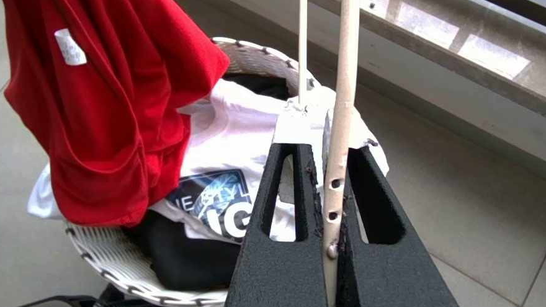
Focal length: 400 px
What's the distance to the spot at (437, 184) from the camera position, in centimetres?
About 77.7 centimetres
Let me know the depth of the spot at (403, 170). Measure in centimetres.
About 79.4 centimetres
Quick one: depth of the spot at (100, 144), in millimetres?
About 387 millimetres
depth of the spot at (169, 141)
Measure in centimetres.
About 45.5 centimetres
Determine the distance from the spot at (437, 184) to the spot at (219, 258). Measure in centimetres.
About 48.2 centimetres
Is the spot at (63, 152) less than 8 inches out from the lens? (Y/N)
N
